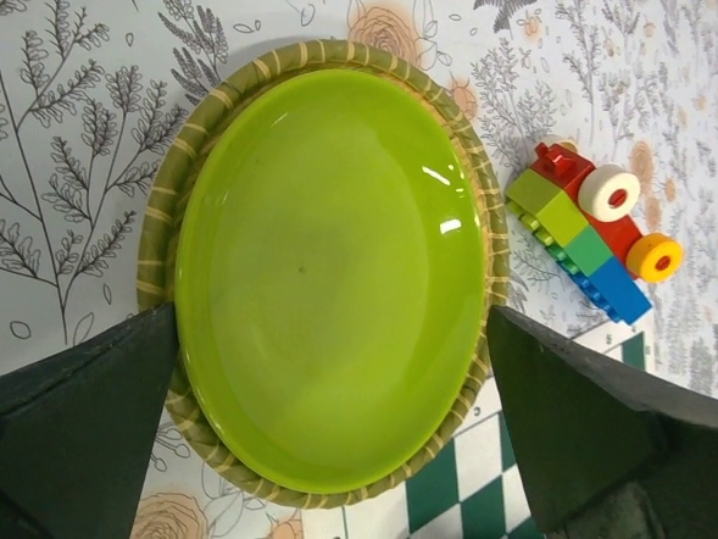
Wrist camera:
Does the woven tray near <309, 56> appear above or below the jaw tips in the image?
above
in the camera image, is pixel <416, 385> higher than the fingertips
no
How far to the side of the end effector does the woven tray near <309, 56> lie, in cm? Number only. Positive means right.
-0.9
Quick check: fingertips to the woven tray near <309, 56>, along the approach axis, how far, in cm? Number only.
8.9
